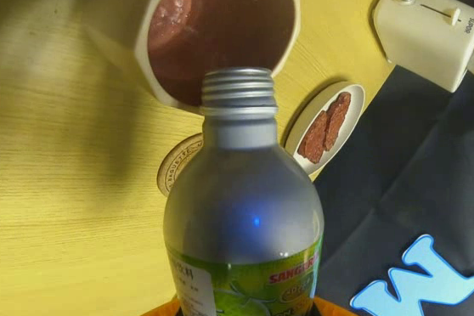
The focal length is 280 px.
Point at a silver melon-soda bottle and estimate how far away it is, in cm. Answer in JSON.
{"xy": [243, 222], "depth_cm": 8.4}
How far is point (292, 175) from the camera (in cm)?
9.5
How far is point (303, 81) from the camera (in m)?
0.36
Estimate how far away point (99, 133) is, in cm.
21.9
